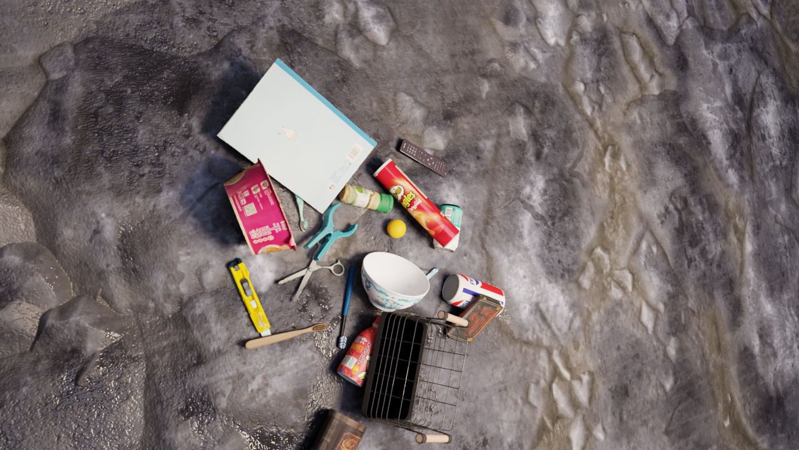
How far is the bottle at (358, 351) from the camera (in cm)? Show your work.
Opposite edges: (379, 317), (356, 385)
True size across the view ≈ 14.4 cm
Size in the image = √((379 - 356)² + (385 - 317)²) = 72 px
Focal length ≈ 570 px
Distance = focal length × true size / size in the image = 570 × 14.4 / 72 = 114.0 cm
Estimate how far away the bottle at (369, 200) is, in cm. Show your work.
Opposite edges: (340, 192), (393, 205)
True size across the view ≈ 11.3 cm
Size in the image = √((393 - 340)² + (205 - 192)²) = 55 px
Distance = focal length × true size / size in the image = 570 × 11.3 / 55 = 117.1 cm
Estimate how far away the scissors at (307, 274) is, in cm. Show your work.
Opposite edges: (291, 299), (344, 269)
True size across the view ≈ 12.0 cm
Size in the image = √((344 - 291)² + (299 - 269)²) = 61 px
Distance = focal length × true size / size in the image = 570 × 12.0 / 61 = 112.1 cm
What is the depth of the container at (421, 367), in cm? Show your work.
Opposite edges: (425, 319), (403, 428)
True size across the view ≈ 21.9 cm
Size in the image = √((425 - 403)² + (428 - 319)²) = 111 px
Distance = focal length × true size / size in the image = 570 × 21.9 / 111 = 112.5 cm
